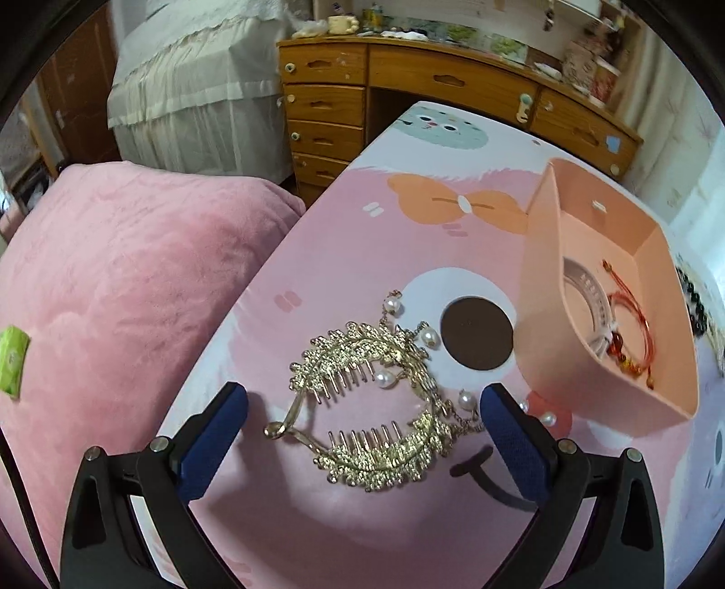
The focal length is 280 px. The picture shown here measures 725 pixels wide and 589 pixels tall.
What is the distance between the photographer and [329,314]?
13.6 centimetres

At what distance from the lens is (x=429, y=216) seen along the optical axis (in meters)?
0.174

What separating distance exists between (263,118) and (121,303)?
94.2cm

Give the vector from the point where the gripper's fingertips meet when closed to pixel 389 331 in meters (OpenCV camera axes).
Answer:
(0.014, -0.023, 0.001)

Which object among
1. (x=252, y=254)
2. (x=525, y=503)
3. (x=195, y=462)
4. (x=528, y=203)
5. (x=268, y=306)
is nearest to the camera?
(x=195, y=462)

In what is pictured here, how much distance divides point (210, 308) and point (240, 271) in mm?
72

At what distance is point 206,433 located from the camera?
2.88 inches

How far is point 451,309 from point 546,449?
8.8 cm

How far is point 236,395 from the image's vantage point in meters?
0.099

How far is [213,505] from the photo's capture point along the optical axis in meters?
0.087

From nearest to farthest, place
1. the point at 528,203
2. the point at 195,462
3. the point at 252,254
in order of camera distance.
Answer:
the point at 195,462, the point at 528,203, the point at 252,254

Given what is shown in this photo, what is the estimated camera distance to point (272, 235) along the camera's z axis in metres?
0.419

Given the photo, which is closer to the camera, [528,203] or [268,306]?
[268,306]

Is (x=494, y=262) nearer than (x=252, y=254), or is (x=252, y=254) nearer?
(x=494, y=262)

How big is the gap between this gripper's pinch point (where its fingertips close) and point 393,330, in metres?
0.028

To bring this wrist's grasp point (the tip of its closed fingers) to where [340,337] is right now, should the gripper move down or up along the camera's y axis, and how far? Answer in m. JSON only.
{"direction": "up", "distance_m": 0.021}

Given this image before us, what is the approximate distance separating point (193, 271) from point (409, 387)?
0.351 metres

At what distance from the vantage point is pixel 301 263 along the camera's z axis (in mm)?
153

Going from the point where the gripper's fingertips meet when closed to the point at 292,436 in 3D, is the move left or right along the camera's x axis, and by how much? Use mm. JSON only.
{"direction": "left", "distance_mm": 29}

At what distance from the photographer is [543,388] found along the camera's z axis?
107 mm

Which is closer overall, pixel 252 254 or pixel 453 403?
pixel 453 403

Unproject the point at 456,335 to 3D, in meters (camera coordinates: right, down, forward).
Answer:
(0.047, 0.014, 0.130)

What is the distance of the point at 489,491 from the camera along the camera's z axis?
91mm

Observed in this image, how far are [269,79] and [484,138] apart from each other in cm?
97.9

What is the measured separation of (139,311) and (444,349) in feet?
1.257

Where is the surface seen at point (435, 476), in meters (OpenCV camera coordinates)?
(0.030, 0.069, 0.097)

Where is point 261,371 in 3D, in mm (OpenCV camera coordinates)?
(-46, 29, 121)
